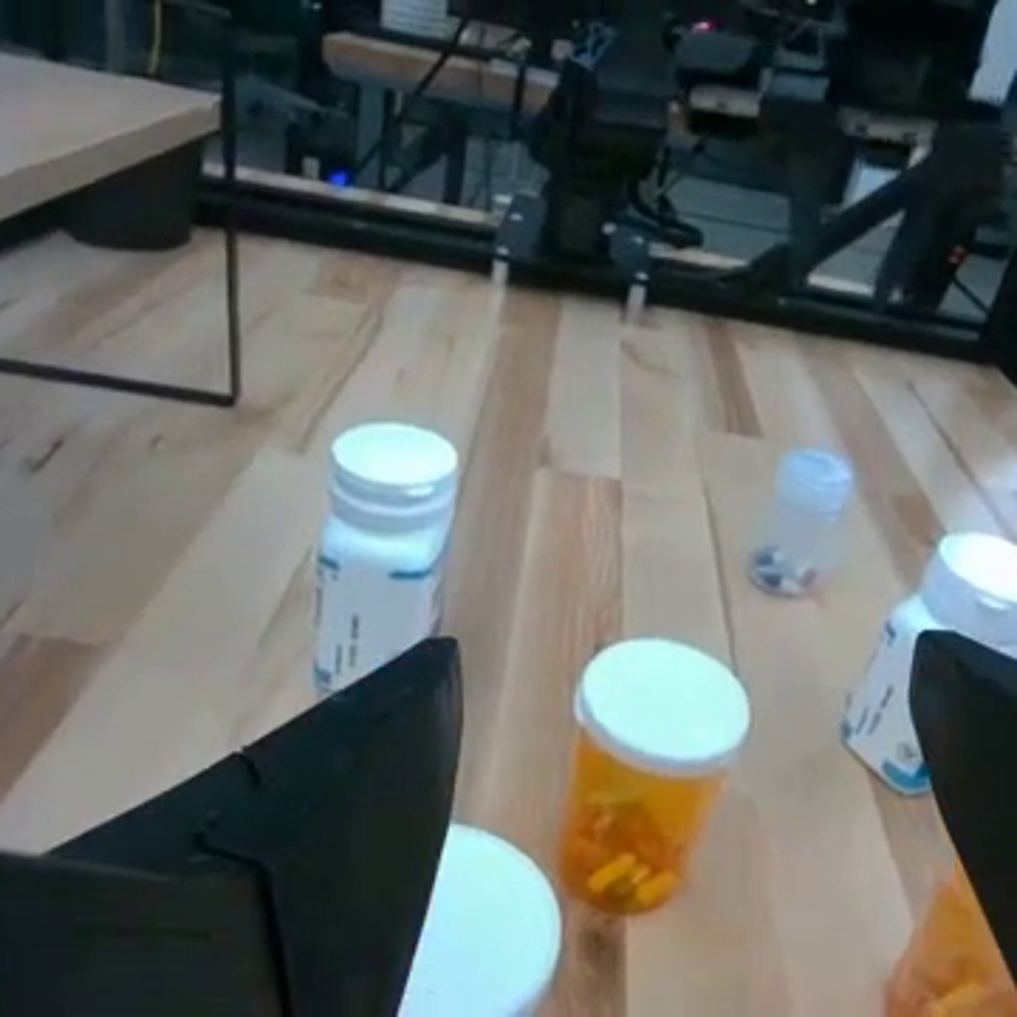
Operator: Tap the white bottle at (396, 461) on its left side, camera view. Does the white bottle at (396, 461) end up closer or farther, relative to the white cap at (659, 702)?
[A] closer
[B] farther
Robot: A
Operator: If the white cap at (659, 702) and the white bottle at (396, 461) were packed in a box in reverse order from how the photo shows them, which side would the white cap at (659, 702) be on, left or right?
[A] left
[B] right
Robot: A
